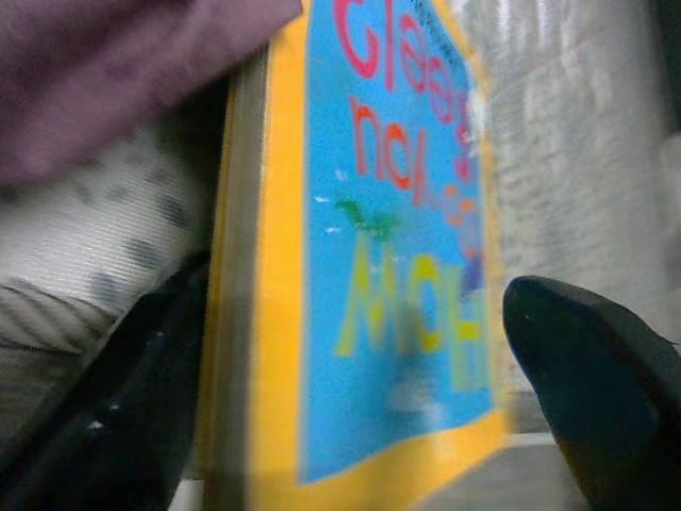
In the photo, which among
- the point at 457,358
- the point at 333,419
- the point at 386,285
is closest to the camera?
the point at 333,419

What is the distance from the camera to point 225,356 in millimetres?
75

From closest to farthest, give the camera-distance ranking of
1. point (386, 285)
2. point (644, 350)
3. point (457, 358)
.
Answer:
point (644, 350), point (386, 285), point (457, 358)

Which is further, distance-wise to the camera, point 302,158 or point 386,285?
point 386,285

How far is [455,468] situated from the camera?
0.13 metres

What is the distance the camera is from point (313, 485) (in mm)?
79

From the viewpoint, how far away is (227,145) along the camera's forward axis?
8.5 centimetres

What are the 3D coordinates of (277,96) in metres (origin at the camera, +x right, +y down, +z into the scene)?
(-0.013, -0.031, 0.085)

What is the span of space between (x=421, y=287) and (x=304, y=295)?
5.4 centimetres

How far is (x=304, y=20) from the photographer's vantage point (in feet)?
0.32

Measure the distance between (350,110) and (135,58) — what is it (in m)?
0.05

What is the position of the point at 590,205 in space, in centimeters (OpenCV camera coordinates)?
(19.8, -3.9, 34.7)

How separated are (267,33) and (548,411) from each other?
92 millimetres

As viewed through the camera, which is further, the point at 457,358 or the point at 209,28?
the point at 457,358

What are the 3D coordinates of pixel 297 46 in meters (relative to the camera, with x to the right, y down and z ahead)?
(-0.010, -0.046, 0.094)

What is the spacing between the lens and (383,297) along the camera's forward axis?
0.11m

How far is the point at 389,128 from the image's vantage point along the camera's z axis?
12.2 centimetres

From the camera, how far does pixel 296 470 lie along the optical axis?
76mm

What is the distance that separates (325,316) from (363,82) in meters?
0.06

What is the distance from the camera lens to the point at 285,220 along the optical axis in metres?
0.08

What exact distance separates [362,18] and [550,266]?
20.4 cm

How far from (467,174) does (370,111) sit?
74mm
